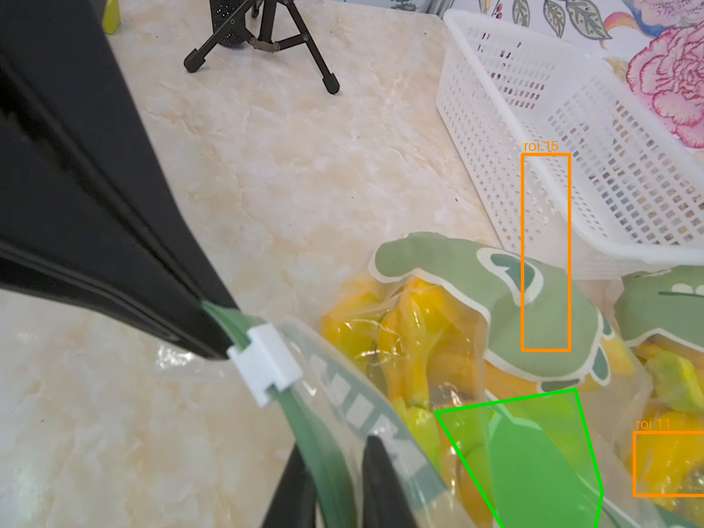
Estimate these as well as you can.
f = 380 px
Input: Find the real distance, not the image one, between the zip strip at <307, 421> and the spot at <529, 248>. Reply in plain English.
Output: Measured in 3D, the distance from the zip strip at <307, 421> to the spot at <529, 248> is 34.8 cm.
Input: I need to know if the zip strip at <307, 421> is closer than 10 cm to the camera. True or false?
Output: True
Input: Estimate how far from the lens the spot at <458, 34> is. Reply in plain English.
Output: Judging by eye, the spot at <458, 34> is 43.6 cm from the camera.
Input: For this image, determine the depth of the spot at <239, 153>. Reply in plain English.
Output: The distance between the lens and the spot at <239, 153> is 36.9 cm.
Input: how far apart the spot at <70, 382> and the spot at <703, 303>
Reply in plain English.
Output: The Euclidean distance from the spot at <70, 382> to the spot at <703, 303> measures 46.6 cm.
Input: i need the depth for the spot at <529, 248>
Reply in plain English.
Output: Seen from the camera, the spot at <529, 248> lies at a depth of 37.7 cm.
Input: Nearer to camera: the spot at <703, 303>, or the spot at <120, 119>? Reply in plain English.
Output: Of the spot at <703, 303> and the spot at <120, 119>, the one in front from the camera's view is the spot at <120, 119>.
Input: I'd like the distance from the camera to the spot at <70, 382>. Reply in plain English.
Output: The depth at the spot at <70, 382> is 22.8 cm.
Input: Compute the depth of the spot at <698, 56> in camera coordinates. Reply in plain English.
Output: Judging by eye, the spot at <698, 56> is 45.7 cm from the camera.
